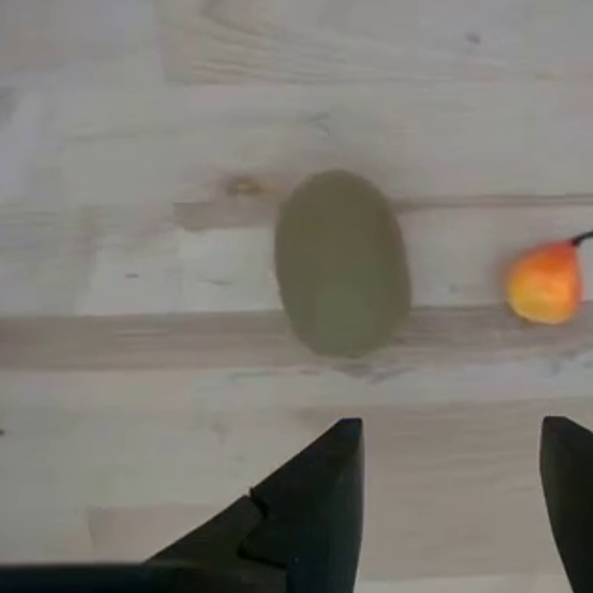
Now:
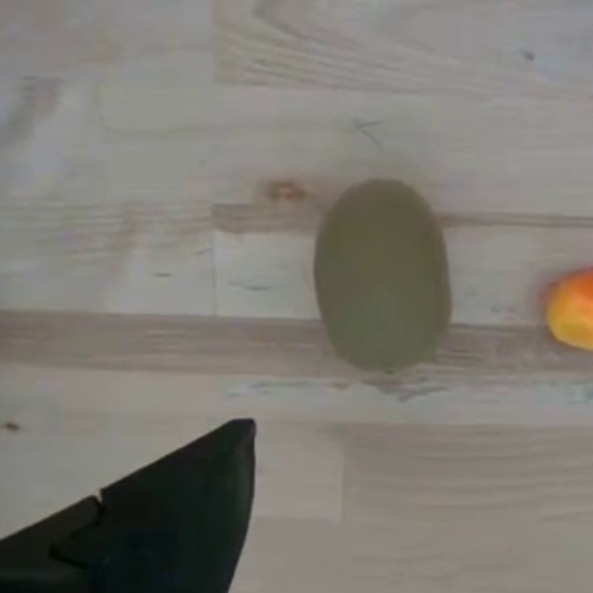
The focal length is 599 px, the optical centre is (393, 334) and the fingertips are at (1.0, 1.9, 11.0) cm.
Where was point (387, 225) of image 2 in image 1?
[341, 216]
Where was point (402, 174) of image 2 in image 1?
[355, 164]
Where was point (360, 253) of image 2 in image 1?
[313, 245]
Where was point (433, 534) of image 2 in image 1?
[412, 511]
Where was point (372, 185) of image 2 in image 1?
[325, 176]
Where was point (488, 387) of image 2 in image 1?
[456, 365]
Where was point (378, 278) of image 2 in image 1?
[333, 268]
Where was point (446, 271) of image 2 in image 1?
[404, 257]
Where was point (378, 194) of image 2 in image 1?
[331, 185]
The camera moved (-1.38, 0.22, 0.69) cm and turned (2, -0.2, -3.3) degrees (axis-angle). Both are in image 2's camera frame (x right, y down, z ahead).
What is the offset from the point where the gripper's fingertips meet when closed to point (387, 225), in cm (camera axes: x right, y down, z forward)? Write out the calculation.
Match in image 1: (341, 216)
Lens distortion: small
With the camera's turn undone = (341, 216) rotated by (-2, 0.2, 3.3) degrees = (350, 235)
Disparity in x = 350 - 387 = -37 px
Pixels from centre = 350 - 393 = -43 px
Depth = (focal length * move right - pixels from centre * move ahead) / disparity = (599 * (-1.38) - (-43) * 0.69) / (-37) = (-826.62 - (-29.67)) / (-37) = -796.95 / (-37) = 21.5 cm
Right of the camera = (x - centre x) * depth / focal length = (387 - 393) * 21.5 / 599 = -0.2 cm
Down from the camera = (y - centre y) * depth / focal length = (225 - 334) * 21.5 / 599 = -3.9 cm
Offset = (right, down, depth) - fingertips = (-0.2, -3.9, 21.5) - (1.0, 1.9, 11.0) = (-1.2, -5.8, 10.5) cm
Between the fingers? no
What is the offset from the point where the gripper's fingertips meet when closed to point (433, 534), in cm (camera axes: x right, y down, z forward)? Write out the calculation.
Match in image 1: (412, 511)
Lens distortion: small
With the camera's turn undone = (412, 511) rotated by (-2, 0.2, 3.3) degrees = (403, 535)
Disparity in x = 403 - 433 = -30 px
Pixels from centre = 403 - 393 = 10 px
Depth = (focal length * move right - pixels from centre * move ahead) / disparity = (599 * (-1.38) - 10 * 0.69) / (-30) = (-826.62 - 6.9) / (-30) = -833.52 / (-30) = 27.8 cm
Right of the camera = (x - centre x) * depth / focal length = (433 - 393) * 27.8 / 599 = 1.9 cm
Down from the camera = (y - centre y) * depth / focal length = (534 - 334) * 27.8 / 599 = 9.3 cm
Offset = (right, down, depth) - fingertips = (1.9, 9.3, 27.8) - (1.0, 1.9, 11.0) = (0.9, 7.4, 16.8) cm
Between the fingers? no
